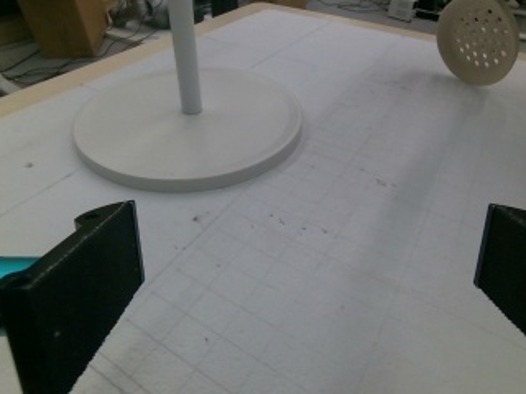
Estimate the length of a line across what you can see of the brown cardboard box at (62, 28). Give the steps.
Physical size ≈ 41.5 cm
Edge pixels: (30, 28), (106, 28)
Apparent size = 106 - 30 = 76 px
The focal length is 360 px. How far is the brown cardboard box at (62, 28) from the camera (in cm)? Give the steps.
Depth = focal length · physical size / apparent size = 360 · 41.5 / 76 = 196.6 cm
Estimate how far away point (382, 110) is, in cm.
37.7
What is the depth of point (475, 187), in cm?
28.6
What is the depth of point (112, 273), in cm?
8.2
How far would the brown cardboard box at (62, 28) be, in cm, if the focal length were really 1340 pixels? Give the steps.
Depth = focal length · physical size / apparent size = 1340 · 41.5 / 76 = 731.7 cm
